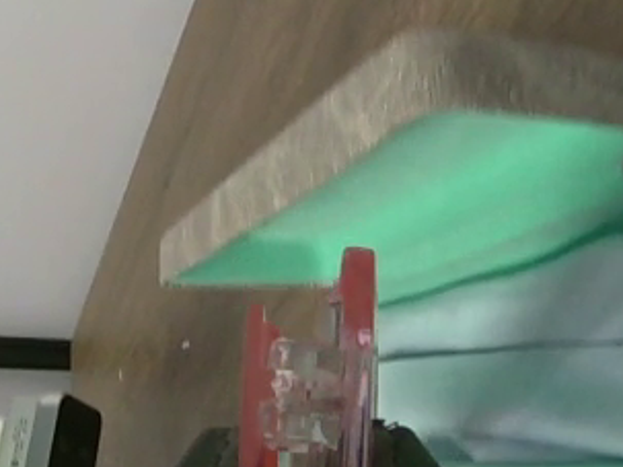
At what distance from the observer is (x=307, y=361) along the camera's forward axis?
0.308 feet

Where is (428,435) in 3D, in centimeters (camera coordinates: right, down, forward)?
(3.4, 5.8, 23.6)

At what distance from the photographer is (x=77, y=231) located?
80.3 cm

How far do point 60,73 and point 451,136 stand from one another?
566 mm

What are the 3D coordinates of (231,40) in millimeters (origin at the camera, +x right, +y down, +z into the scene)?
(-51, -122, 499)

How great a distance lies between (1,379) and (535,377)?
33.19 inches

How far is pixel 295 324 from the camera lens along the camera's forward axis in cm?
36.4

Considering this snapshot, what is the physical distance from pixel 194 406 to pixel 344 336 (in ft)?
1.330

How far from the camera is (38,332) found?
3.061 feet

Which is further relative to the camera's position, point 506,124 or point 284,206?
point 284,206

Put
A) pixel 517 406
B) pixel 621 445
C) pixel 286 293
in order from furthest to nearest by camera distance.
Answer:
pixel 286 293
pixel 517 406
pixel 621 445

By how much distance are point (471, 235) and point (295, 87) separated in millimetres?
194

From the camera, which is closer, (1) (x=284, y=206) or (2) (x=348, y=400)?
(2) (x=348, y=400)

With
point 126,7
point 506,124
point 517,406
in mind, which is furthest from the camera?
point 126,7

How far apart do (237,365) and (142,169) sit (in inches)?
12.24

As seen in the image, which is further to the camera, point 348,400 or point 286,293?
point 286,293

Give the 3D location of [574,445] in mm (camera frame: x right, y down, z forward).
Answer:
(60, 48, 187)

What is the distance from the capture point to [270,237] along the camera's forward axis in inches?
8.43

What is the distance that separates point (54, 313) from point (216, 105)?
49.1cm

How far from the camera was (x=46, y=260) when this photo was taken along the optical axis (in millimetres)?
830

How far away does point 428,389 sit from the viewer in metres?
0.238

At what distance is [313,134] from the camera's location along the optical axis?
16.6 cm

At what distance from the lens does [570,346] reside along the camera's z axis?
20.1 centimetres
